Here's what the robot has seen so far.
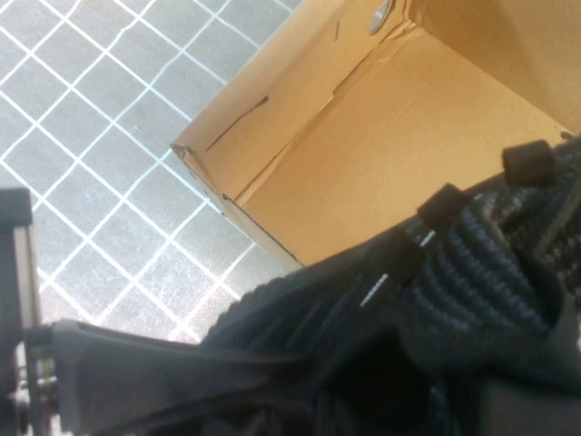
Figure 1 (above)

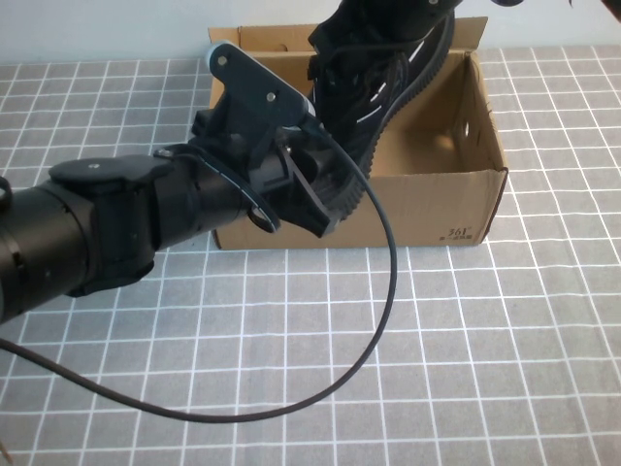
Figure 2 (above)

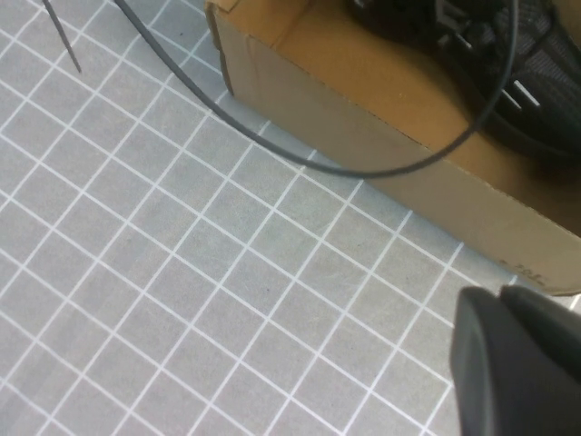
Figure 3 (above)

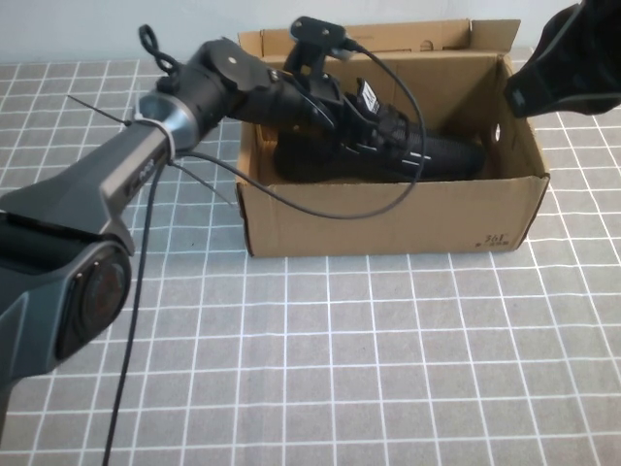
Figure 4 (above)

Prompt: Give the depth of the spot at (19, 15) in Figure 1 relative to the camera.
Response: 450 millimetres.

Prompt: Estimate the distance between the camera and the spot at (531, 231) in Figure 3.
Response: 359 millimetres.

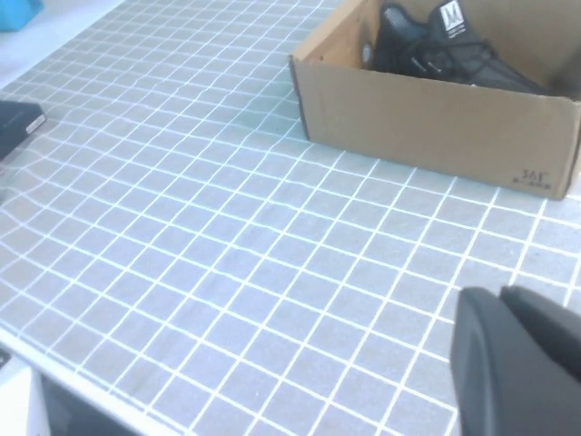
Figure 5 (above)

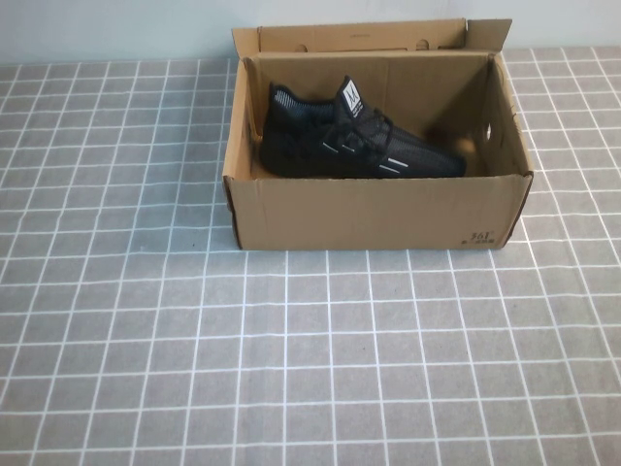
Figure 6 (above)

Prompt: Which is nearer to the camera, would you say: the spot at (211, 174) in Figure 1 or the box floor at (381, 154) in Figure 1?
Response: The spot at (211, 174) in Figure 1.

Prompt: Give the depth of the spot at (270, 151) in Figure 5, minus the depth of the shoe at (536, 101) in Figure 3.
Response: 304 millimetres.

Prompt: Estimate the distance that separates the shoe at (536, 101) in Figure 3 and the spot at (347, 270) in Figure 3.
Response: 195 millimetres.

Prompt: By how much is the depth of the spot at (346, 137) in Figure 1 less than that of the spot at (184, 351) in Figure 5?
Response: 139 millimetres.

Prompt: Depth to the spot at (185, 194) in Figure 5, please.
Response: 700 millimetres.

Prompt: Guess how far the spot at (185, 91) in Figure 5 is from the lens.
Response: 871 millimetres.

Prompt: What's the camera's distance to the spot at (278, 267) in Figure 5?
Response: 588 millimetres.

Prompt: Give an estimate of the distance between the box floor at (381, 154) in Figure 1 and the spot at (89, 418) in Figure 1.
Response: 312 millimetres.

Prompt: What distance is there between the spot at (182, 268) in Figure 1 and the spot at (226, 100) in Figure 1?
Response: 149 millimetres.

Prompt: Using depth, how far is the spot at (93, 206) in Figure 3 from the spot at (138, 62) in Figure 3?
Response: 137 millimetres.

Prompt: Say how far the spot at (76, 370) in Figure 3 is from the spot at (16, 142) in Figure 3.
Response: 205 millimetres.

